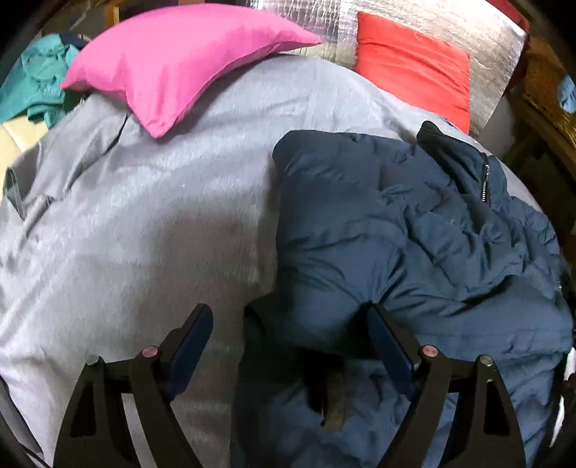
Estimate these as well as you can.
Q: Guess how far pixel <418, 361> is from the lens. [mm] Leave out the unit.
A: 62
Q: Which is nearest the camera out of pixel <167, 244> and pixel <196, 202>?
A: pixel <167, 244>
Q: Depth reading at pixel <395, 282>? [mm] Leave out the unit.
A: 103
